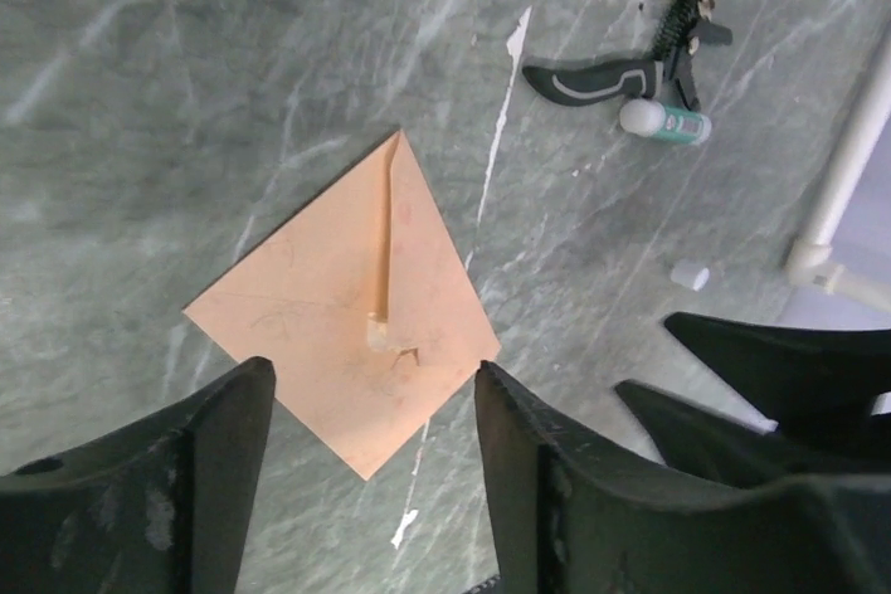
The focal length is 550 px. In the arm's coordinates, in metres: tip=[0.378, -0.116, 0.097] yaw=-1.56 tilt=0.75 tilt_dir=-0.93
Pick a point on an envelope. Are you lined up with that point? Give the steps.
Envelope: at (346, 301)
Where the gripper would land if lowered vertically: (247, 267)
Error right in the image ≈ 0.044 m
Error up in the image ≈ -0.027 m
Image right, in the arm's axes = (cos(yaw), sin(yaw)) = (cos(-1.56), sin(-1.56)) = (0.011, -1.000)
Image up, in the arm's axes = (-sin(yaw), cos(yaw)) = (1.000, 0.011)
Move = error right × image right + error up × image up = 0.044 × (0.011, -1.000) + (-0.027) × (1.000, 0.011) = (-0.027, -0.044) m
Target = tip + move = (0.378, -0.116) + (-0.027, -0.044) = (0.351, -0.160) m
Distance to move = √((-0.027)² + (-0.044)²) = 0.052 m
Lined up (within 0.02 m)? 0.052 ≥ 0.02, so no
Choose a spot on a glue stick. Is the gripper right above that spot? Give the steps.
Glue stick: at (653, 120)
Where the gripper would land if lowered vertically: (247, 267)
Error right in the image ≈ 0.232 m
Error up in the image ≈ 0.040 m
Image right, in the arm's axes = (cos(yaw), sin(yaw)) = (cos(-1.56), sin(-1.56)) = (0.011, -1.000)
Image up, in the arm's axes = (-sin(yaw), cos(yaw)) = (1.000, 0.011)
Move = error right × image right + error up × image up = 0.232 × (0.011, -1.000) + 0.040 × (1.000, 0.011) = (0.043, -0.232) m
Target = tip + move = (0.378, -0.116) + (0.043, -0.232) = (0.421, -0.348) m
Distance to move = √(0.043² + (-0.232)²) = 0.236 m
Lined up (within 0.02 m)? 0.236 ≥ 0.02, so no
